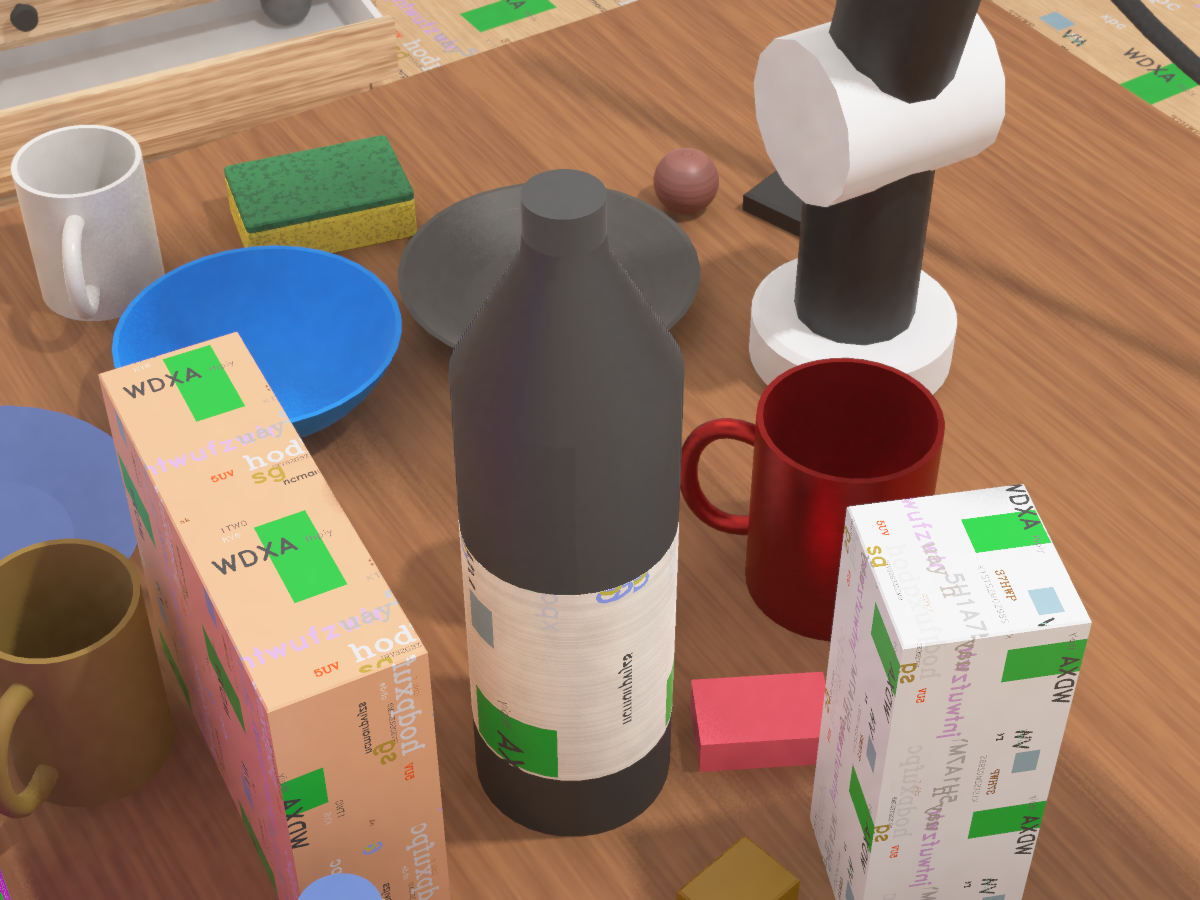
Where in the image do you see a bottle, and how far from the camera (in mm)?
[569,521], 721 mm

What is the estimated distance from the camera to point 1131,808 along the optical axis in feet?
2.835

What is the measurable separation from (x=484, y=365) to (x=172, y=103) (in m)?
1.376

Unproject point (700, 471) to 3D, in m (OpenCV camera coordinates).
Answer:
(0.053, 0.011, 1.023)

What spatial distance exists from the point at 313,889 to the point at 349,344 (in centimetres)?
46.4

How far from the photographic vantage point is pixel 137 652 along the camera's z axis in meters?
0.831

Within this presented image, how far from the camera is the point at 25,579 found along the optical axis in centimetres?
85.5

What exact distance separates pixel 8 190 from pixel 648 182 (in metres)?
1.091

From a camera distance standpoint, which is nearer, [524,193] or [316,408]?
[524,193]

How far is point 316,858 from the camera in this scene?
0.751 meters

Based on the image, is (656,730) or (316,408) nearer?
(656,730)

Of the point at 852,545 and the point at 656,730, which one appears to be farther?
the point at 656,730

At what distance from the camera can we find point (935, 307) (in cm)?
106.7

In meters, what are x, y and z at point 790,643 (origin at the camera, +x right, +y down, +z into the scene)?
(0.091, 0.093, 0.935)

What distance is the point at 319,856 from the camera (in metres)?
0.751

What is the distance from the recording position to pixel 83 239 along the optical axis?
1076 mm

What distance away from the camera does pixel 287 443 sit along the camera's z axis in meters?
0.787

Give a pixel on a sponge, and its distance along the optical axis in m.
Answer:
(323, 197), 1.147 m

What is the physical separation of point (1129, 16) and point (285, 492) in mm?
505
